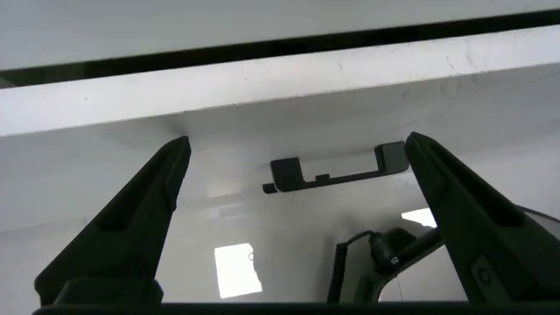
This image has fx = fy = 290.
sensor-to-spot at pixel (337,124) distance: 14.9 centimetres
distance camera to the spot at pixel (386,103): 13.1 centimetres
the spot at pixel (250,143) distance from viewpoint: 15.6 centimetres
